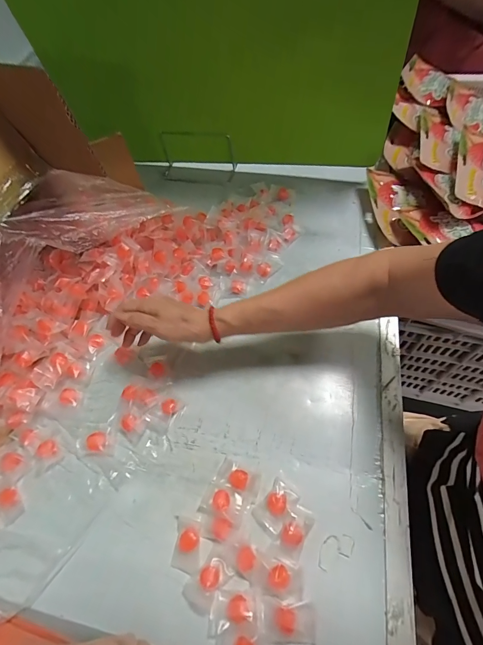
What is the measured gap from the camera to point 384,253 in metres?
0.335

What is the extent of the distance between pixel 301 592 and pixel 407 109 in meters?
0.849

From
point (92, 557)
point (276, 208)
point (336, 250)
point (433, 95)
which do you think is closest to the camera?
point (92, 557)

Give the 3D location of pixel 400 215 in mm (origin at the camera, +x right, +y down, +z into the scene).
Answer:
(274, -184, 543)

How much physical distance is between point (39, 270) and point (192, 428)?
35.9 centimetres

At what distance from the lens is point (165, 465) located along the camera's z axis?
0.386 m

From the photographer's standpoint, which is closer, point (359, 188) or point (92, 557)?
point (92, 557)

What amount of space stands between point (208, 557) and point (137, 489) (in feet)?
0.360

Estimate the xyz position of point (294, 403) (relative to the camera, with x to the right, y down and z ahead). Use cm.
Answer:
(6.9, 10.6, 41.0)

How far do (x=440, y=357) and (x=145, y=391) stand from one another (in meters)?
0.776

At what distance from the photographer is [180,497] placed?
14.46 inches

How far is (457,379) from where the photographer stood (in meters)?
0.935

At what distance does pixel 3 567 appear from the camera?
35.0cm

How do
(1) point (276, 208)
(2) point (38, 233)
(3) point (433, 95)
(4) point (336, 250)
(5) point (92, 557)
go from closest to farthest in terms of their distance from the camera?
(5) point (92, 557), (2) point (38, 233), (4) point (336, 250), (1) point (276, 208), (3) point (433, 95)

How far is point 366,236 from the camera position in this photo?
0.552 metres

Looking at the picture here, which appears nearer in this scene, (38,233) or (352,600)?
(352,600)

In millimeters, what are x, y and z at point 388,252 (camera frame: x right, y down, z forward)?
(156, -74, 334)

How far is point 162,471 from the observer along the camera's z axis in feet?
1.256

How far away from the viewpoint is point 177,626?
1.022 feet

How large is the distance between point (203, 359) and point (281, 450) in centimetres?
16.1

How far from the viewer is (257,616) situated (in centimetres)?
30.1

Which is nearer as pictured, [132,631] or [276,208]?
[132,631]

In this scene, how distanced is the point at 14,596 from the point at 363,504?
38.8 centimetres
